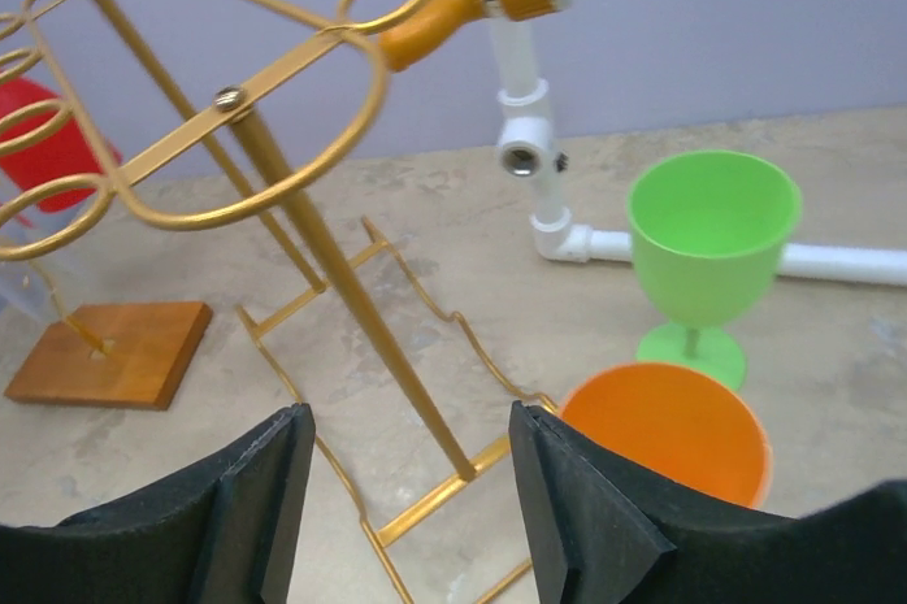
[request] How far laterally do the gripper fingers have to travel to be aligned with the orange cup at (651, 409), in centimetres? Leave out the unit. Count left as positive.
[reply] -11.1
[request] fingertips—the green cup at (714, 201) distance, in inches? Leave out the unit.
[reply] 10.5
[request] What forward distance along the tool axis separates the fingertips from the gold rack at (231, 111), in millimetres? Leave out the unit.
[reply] 68
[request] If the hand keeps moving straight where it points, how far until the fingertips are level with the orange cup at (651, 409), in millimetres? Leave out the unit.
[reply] 61
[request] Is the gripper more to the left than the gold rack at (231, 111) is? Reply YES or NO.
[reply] NO.
